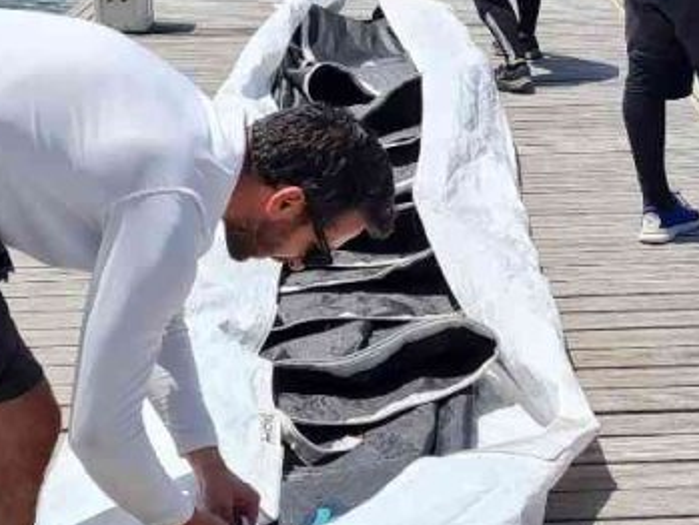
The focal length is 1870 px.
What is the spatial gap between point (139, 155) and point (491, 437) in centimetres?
169

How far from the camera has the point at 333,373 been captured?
4.39 meters

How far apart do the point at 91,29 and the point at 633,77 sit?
124 inches

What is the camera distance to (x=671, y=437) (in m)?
4.45

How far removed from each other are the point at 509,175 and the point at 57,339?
1473 millimetres

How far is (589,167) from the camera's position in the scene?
7243 mm

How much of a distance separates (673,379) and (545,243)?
1440 millimetres

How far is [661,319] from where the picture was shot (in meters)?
5.33

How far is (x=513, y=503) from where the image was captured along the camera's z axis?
12.0ft

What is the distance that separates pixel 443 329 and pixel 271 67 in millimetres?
2800

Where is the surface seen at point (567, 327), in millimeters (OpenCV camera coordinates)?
(620, 184, 5298)

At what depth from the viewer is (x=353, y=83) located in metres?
6.68

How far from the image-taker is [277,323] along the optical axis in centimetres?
482

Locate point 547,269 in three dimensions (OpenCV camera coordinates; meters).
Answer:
(0.63, 0.02, 5.88)

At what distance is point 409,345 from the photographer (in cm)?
443

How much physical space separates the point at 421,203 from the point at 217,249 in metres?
0.61

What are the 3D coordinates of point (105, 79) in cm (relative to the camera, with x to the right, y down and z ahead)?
(-35, -26, 269)

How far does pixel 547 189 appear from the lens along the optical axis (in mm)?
6935
